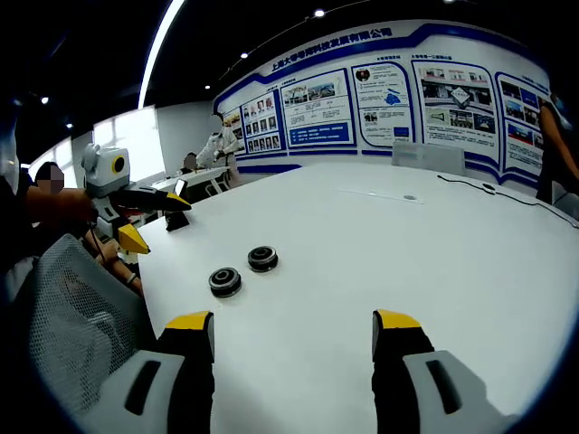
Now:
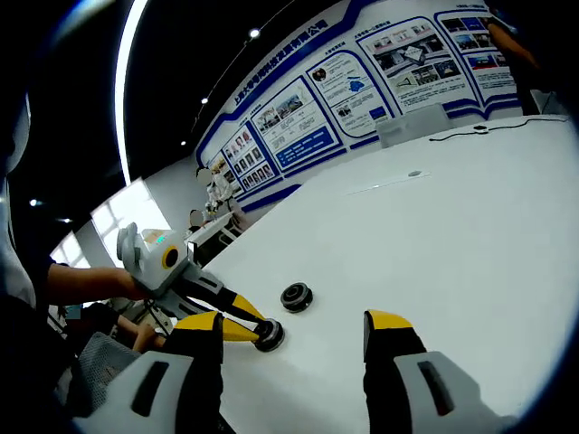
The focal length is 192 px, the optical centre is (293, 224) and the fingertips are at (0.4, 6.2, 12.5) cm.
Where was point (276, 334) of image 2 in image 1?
[233, 284]
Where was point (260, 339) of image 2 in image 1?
[216, 283]
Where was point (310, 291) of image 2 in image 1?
[277, 257]
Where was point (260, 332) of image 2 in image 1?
[219, 277]
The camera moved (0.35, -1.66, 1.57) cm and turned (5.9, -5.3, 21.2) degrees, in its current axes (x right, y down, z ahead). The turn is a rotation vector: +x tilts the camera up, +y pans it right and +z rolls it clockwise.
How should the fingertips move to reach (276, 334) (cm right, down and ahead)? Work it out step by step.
In image 1: (233, 284)
Lens distortion: too large to triangulate
Depth ≈ 19.5 cm
Right of the camera ≈ -2.0 cm
Down from the camera ≈ 12.8 cm
Offset = (right, down, depth) − fingertips = (-2.0, 12.8, 19.5) − (0.4, 6.2, 12.5) = (-2.4, 6.6, 7.0) cm
Between the fingers? no
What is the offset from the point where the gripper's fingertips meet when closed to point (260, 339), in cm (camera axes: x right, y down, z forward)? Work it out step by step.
In image 1: (216, 283)
Lens distortion: too large to triangulate
Depth ≈ 19.3 cm
Right of the camera ≈ -3.9 cm
Down from the camera ≈ 13.5 cm
Offset = (right, down, depth) − fingertips = (-3.9, 13.5, 19.3) − (0.4, 6.2, 12.5) = (-4.3, 7.3, 6.8) cm
Between the fingers? no
